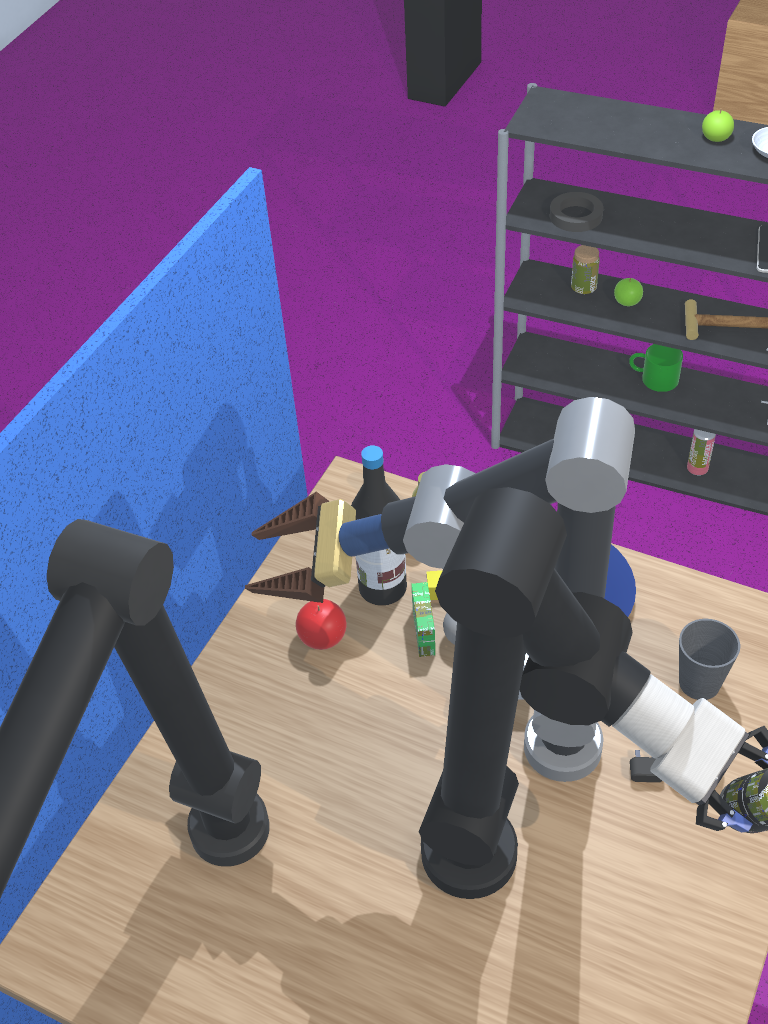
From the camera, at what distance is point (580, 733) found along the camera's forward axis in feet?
5.375

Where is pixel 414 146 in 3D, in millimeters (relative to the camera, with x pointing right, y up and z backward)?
(103, 1234, -4222)

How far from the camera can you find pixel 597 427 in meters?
1.286

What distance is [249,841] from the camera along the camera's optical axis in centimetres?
165.2

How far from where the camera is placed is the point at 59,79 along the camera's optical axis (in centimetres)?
463.3

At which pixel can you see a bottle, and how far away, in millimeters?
(381, 566), 1871 millimeters

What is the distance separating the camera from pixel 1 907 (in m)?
1.743

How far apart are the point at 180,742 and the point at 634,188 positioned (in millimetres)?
3057

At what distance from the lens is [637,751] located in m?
1.738

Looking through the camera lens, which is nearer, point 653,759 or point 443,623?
point 653,759

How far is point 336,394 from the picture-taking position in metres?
3.433

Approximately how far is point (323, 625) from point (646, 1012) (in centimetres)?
68.3

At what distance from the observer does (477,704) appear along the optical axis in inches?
51.66

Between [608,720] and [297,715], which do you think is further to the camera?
[297,715]

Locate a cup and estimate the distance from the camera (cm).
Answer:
(706, 650), 181.1 cm

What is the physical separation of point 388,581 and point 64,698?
833 millimetres

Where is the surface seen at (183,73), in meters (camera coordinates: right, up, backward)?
(-0.740, 1.619, -4.617)

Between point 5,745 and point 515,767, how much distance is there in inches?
32.98

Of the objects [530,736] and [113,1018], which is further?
[530,736]
